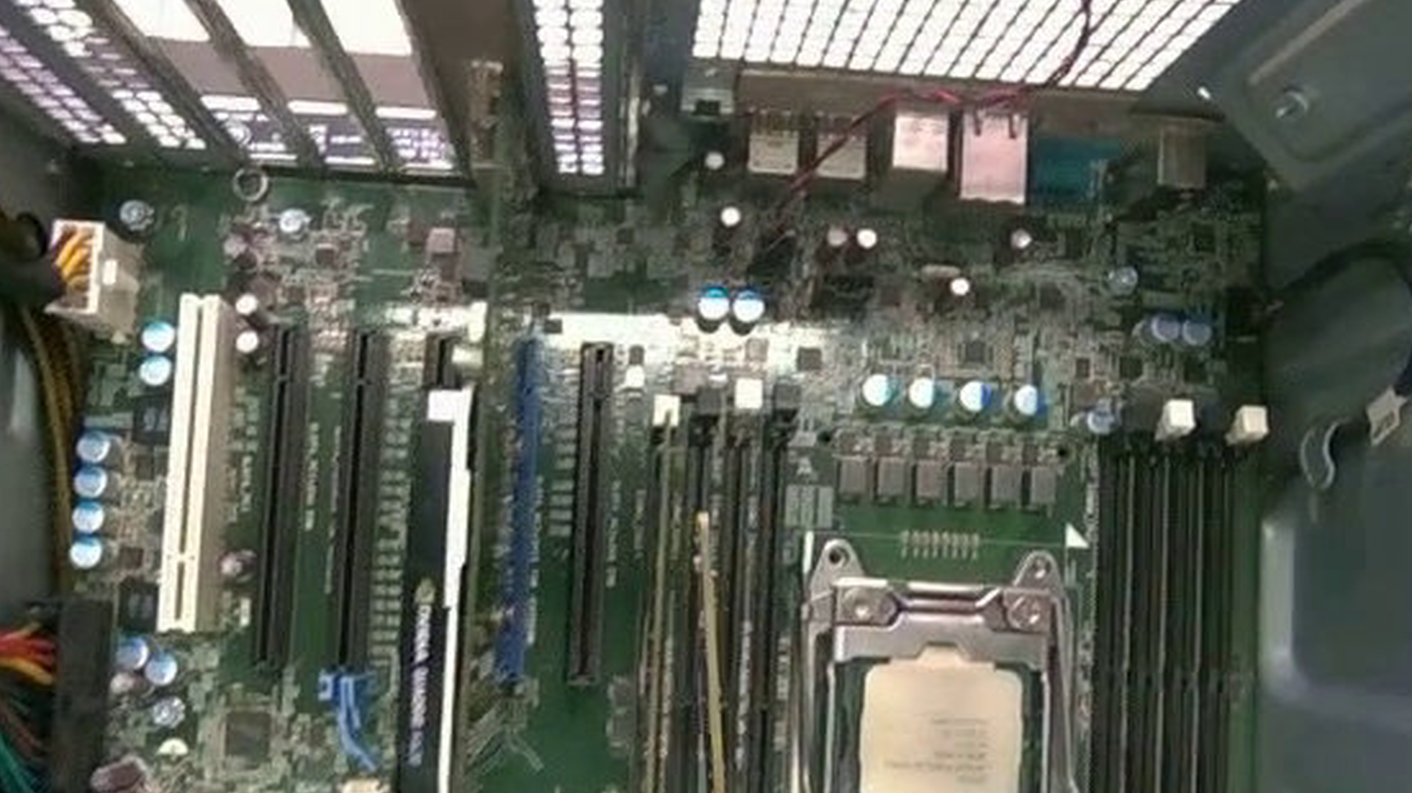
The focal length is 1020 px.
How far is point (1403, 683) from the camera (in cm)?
23.2
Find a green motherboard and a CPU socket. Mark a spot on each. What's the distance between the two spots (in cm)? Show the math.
Green motherboard: at (904, 406), depth ~ 27.7 cm
CPU socket: at (933, 786), depth ~ 26.7 cm
Difference in the image plane ~ 10.2 cm
Depth difference = 27.7 - 26.7 = 1.0 cm
Distance = sqrt(difference in the image plane**2 + depth difference**2) = sqrt(10.2**2 + 1.0**2) = 10.2 cm
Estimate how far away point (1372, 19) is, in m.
0.191
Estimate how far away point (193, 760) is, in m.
0.265
